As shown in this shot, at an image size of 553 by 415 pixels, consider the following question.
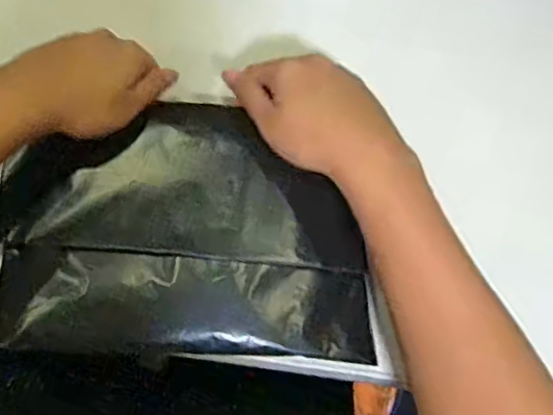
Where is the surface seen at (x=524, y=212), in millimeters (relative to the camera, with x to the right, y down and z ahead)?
(205, 0, 558)

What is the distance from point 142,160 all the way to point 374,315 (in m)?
0.208

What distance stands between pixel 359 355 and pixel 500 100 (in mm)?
286

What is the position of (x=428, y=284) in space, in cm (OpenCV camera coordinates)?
(8.9, 4.5, 39.6)

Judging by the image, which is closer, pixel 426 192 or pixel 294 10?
pixel 426 192

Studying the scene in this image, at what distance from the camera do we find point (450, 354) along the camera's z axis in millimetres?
388

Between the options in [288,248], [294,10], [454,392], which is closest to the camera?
[454,392]

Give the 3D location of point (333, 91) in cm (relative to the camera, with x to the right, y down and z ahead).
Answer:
(3.8, -8.5, 43.1)

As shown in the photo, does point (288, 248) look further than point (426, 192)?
Yes

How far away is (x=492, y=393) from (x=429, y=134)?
0.945 feet

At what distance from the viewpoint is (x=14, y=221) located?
42.5 centimetres

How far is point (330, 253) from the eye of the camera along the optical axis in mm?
459

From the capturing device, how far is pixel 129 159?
1.463 feet

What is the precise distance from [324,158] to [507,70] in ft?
0.890

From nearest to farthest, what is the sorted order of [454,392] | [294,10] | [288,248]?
[454,392] → [288,248] → [294,10]

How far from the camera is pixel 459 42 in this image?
0.609 m

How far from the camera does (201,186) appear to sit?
462 mm

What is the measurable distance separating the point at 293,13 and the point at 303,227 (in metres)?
0.256

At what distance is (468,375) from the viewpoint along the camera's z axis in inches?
15.05

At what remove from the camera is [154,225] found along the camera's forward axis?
0.454m

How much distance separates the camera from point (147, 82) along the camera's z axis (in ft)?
1.417

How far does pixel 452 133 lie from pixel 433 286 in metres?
0.246
